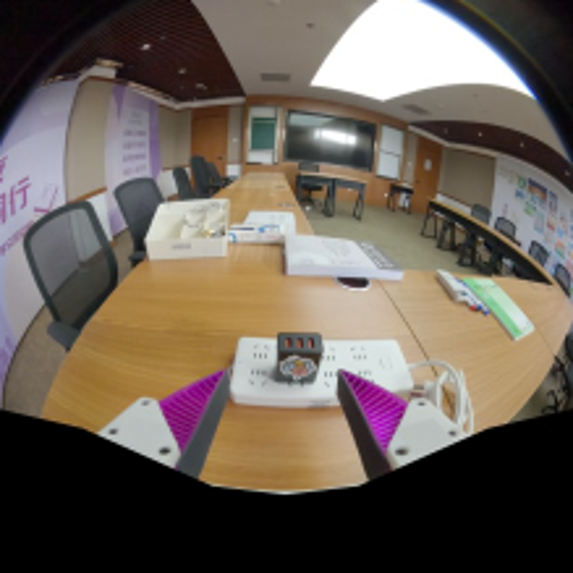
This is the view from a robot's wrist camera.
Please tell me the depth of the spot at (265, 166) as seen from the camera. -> approximately 4.88 m
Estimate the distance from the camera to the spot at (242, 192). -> approximately 1.38 m
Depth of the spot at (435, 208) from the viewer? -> approximately 3.17 m
